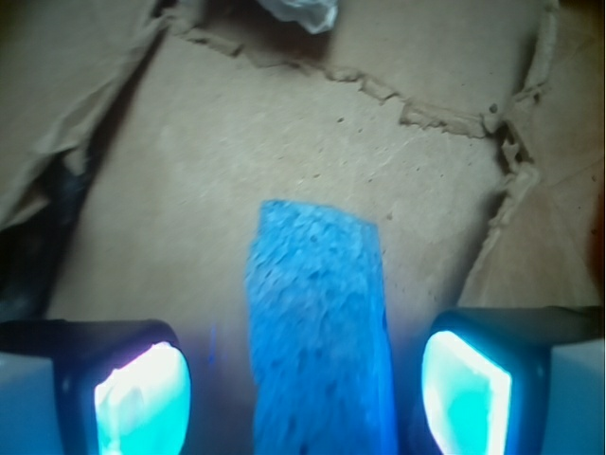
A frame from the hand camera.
The distance from the camera to the blue sponge at <316, 333> is 2.3 in.
Between the point at <295, 263> and the point at <292, 178>, the nearer to the camera turns out to be the point at <295, 263>.
Relative to the camera, the point at <143, 182> sits at a depth of 3.4 in.
From the look of it, the point at <419, 408> is 2.9 in from the camera.
The point at <419, 408> lies at a distance from the point at <248, 373> of about 1.7 in.
The camera sees the point at <248, 373> at a depth of 3.1 in.
